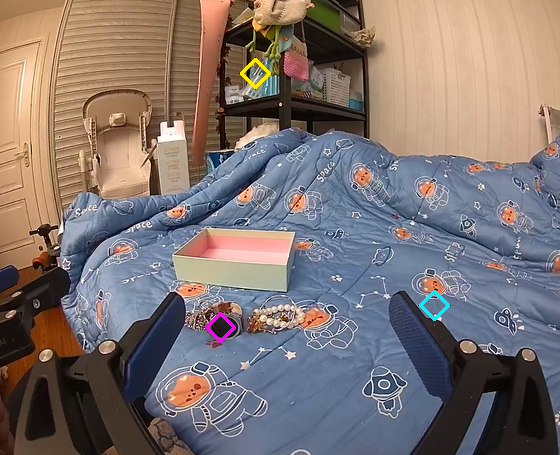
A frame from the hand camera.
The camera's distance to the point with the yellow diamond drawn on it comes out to 45.8 in.
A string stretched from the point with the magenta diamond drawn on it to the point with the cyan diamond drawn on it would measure 12.6 in.
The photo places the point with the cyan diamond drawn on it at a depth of 13.0 in.
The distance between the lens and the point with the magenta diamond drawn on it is 11.8 in.
